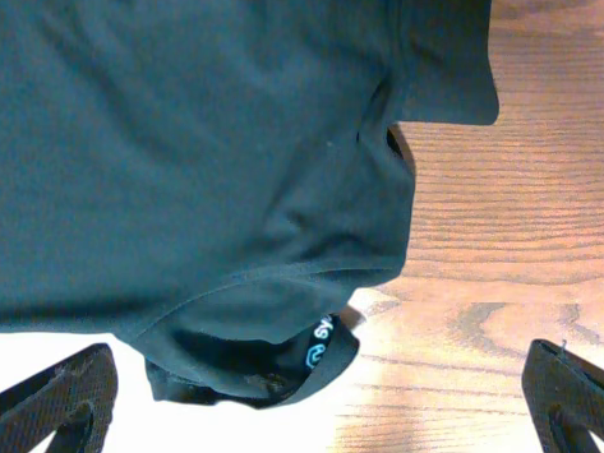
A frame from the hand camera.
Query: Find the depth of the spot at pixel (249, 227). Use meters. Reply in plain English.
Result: Along the camera's viewing axis, the spot at pixel (249, 227) is 0.270 m out.
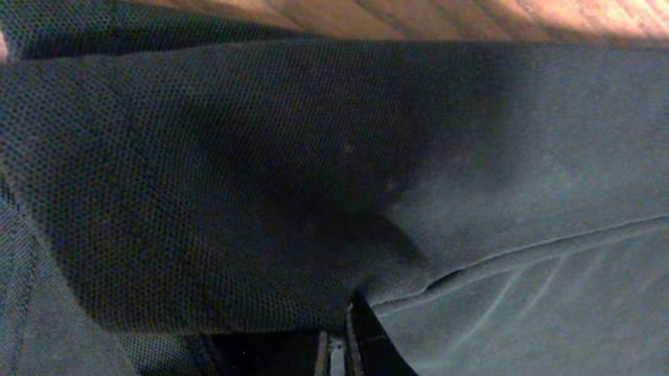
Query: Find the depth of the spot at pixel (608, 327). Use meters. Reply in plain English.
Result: Along the camera's viewing axis, the spot at pixel (608, 327) is 0.185 m out.
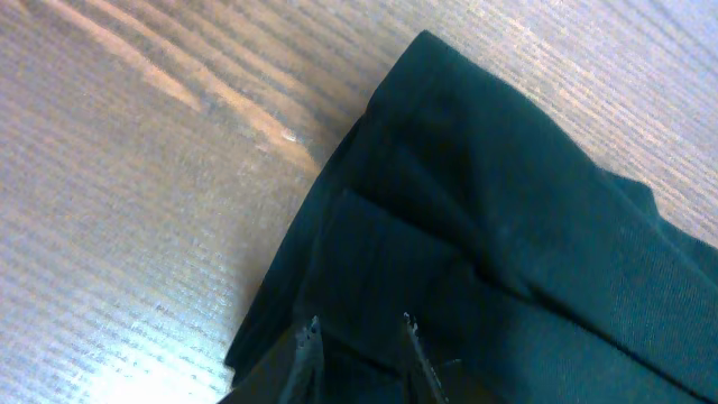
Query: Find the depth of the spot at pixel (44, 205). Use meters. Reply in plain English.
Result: Along the camera's viewing axis, the spot at pixel (44, 205) is 0.130 m out.
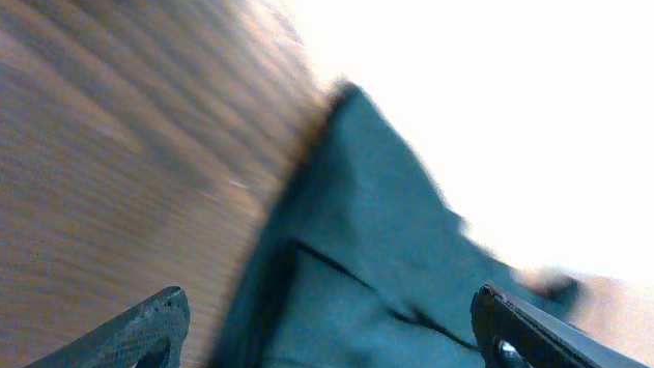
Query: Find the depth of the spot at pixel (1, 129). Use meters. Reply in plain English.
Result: Along the camera's viewing axis, the spot at pixel (1, 129) is 0.096 m out.
